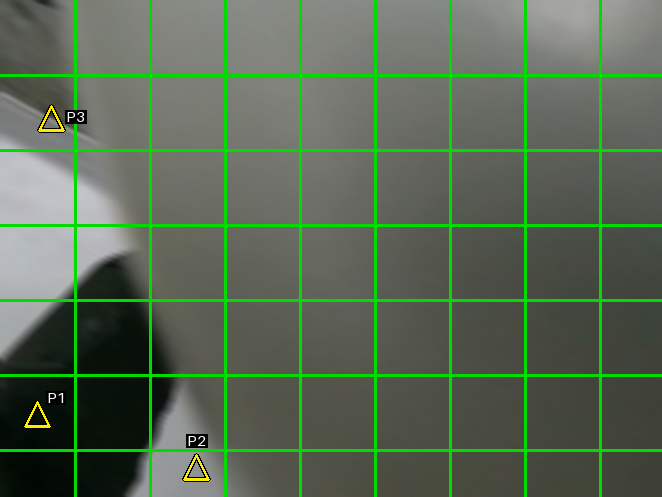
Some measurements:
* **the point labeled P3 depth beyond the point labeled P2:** 9 cm
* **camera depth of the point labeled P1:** 7 cm
